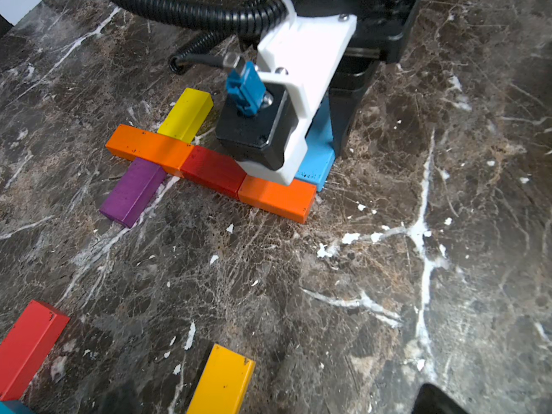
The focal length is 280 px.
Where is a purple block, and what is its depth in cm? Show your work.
Pixel: (124, 205)
Opposite edges: (114, 220), (152, 163)
Size in pixels = √((152 − 114)² + (220 − 163)²) = 69 px
Physical size ≈ 6.0 cm
Distance from the camera = focal length × physical size / size in pixels = 280 × 6.0 / 69 = 24.3 cm
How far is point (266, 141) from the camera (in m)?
0.128
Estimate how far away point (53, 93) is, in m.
0.341
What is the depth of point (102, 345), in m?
0.215
